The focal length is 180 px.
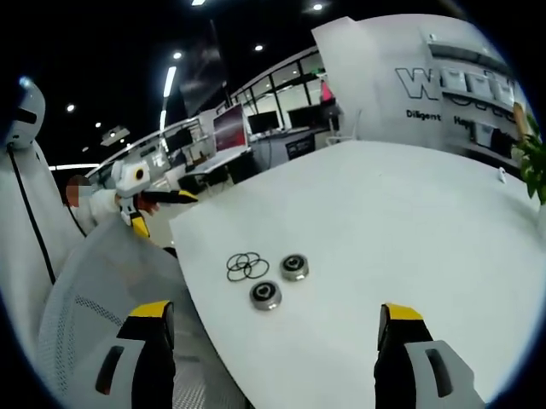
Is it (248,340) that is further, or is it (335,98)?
(335,98)

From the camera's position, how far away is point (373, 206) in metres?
0.359

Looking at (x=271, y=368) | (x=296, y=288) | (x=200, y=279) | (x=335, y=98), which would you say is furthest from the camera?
(x=335, y=98)

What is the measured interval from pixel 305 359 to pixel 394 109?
2500 millimetres

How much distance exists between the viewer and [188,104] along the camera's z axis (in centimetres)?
81.8

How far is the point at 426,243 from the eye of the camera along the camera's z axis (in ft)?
0.736

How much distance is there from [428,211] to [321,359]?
0.355 meters

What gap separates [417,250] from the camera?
221mm

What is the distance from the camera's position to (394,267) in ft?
0.699

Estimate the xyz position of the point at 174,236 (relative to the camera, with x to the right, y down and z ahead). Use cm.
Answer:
(-29.7, 5.8, 47.1)

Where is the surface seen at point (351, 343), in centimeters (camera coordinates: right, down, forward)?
(8.3, 13.8, 14.7)

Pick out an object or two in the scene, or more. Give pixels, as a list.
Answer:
- rings (246, 266)

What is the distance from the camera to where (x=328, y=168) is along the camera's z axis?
2.114 feet

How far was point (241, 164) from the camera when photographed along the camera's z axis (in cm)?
284.1

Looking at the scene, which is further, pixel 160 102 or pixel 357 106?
pixel 160 102

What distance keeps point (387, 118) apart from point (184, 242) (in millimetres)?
2410

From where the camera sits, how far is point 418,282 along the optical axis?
0.579ft

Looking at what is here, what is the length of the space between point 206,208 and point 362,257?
1.677ft
